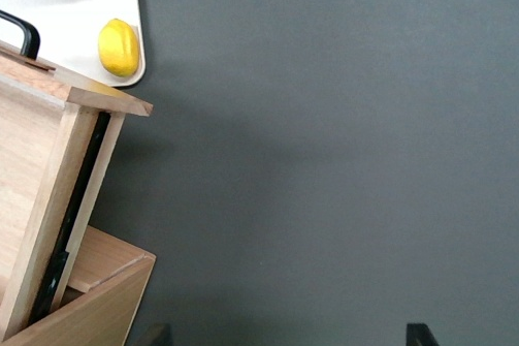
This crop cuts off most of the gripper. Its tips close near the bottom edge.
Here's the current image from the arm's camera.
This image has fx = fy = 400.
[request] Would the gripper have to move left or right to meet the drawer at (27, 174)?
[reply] left
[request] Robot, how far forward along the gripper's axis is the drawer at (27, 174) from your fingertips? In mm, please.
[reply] 301 mm
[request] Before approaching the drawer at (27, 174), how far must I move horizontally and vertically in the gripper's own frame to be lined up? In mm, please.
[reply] 315 mm to the left, then 39 mm up
